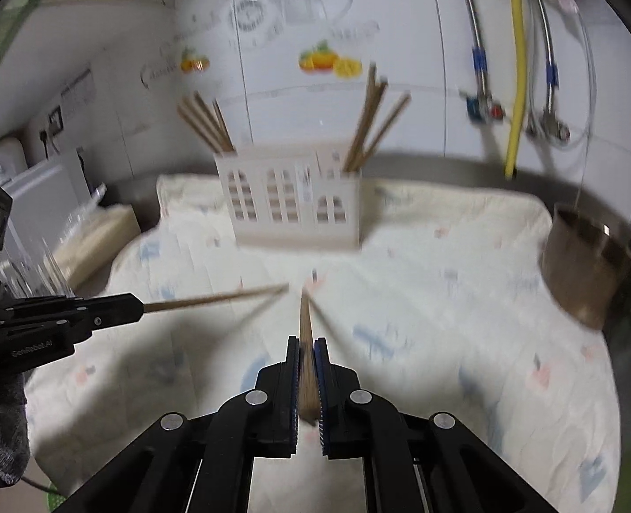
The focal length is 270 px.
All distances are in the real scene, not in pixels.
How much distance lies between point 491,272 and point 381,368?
8.42 inches

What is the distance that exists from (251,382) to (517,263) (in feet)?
1.244

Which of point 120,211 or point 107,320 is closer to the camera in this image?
point 107,320

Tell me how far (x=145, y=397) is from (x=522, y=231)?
0.569 metres

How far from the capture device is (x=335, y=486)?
130 millimetres

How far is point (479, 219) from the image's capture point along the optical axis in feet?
1.271

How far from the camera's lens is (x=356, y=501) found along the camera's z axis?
0.118 m

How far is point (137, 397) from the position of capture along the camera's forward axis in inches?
7.39

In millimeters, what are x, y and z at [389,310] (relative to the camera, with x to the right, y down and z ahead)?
(76, 55, 268)

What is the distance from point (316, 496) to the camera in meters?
0.124

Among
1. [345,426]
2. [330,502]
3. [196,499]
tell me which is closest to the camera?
[196,499]

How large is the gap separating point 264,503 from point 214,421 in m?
0.133

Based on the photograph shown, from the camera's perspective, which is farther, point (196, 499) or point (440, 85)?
point (440, 85)

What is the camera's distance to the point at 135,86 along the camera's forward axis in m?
0.396

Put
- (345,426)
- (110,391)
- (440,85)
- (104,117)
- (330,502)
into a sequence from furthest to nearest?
(104,117) > (440,85) > (110,391) > (330,502) > (345,426)

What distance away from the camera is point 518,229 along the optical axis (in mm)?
367

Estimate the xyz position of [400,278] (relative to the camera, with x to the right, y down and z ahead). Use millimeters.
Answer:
(101, 25, 311)

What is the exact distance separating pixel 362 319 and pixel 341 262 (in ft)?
0.336

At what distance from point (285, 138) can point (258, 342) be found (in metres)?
0.345

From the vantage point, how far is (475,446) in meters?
0.046

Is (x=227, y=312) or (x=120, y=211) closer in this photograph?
(x=227, y=312)

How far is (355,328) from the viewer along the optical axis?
0.827 feet

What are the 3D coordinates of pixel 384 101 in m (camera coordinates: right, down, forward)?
(0.111, -0.247, 0.372)
